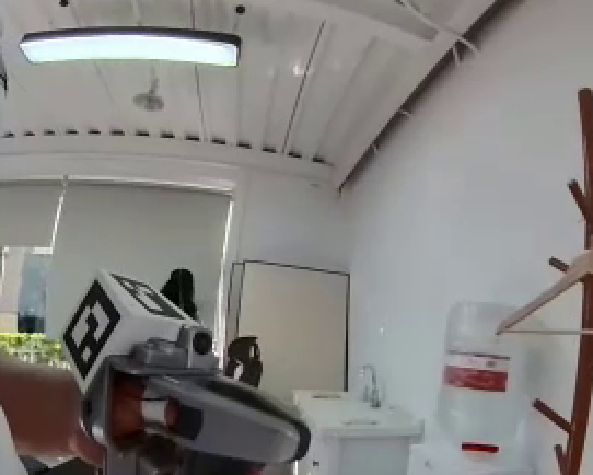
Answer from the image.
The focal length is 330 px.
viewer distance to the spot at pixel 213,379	239 millimetres
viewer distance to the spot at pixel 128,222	3565 millimetres
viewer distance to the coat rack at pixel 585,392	376 millimetres
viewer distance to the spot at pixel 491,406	691 millimetres
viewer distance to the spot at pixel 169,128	3466 millimetres
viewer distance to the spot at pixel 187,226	3601 millimetres
